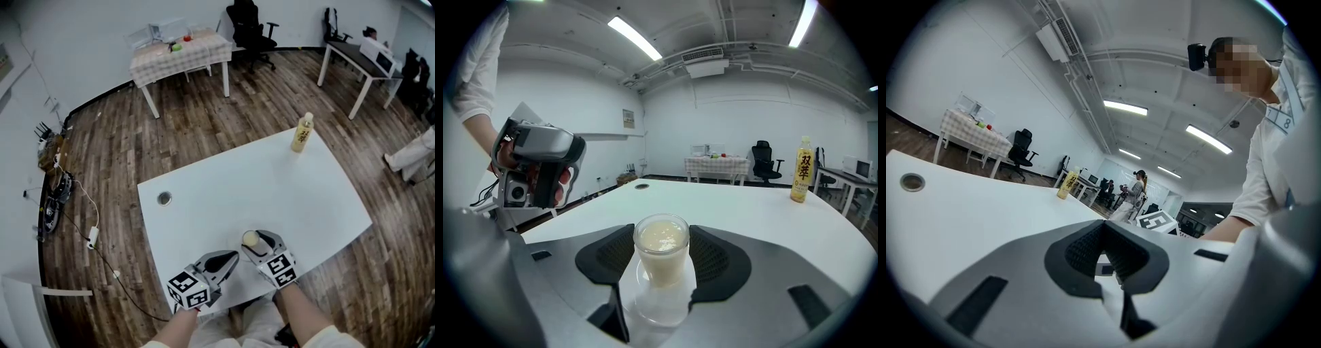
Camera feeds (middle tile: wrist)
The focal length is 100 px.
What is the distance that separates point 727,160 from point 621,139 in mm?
2613

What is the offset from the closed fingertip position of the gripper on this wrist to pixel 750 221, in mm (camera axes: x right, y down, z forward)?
(240, 67, 97)

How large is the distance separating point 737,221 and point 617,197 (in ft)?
1.344

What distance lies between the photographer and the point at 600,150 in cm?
223.6

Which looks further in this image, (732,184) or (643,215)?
(732,184)

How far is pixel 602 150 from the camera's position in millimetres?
2295

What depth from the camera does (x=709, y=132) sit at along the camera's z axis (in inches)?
95.40

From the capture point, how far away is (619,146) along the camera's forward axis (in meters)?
2.683

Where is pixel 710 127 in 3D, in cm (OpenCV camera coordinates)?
(128.9, -122.7, 238.4)

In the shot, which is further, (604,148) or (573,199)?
(604,148)

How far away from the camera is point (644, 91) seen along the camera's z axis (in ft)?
9.419

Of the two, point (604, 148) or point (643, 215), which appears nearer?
point (643, 215)

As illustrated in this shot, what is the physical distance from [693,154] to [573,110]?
2.803m

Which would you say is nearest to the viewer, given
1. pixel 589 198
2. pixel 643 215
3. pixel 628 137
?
pixel 643 215

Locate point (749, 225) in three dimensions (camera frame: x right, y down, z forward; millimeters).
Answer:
(219, 125, 193)

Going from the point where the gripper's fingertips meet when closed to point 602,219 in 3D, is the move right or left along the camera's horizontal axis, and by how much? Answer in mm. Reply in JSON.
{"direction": "left", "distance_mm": 164}

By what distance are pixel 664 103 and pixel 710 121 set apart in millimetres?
1484

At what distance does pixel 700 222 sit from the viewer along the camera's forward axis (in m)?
0.237

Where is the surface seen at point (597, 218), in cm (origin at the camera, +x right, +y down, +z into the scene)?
(-19.1, 13.1, 26.9)

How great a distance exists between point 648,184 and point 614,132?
2.516m

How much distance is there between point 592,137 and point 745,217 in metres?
2.728

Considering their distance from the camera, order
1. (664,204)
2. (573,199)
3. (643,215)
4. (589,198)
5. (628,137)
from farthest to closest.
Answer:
(628,137) → (589,198) → (573,199) → (664,204) → (643,215)

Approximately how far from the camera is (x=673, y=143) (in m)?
2.987

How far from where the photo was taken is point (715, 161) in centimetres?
152.4

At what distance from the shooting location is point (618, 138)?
2631mm

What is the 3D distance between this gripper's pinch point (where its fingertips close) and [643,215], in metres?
0.191

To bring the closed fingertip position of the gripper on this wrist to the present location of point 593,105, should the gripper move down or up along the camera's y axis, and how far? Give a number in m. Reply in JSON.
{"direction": "up", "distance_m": 1.646}
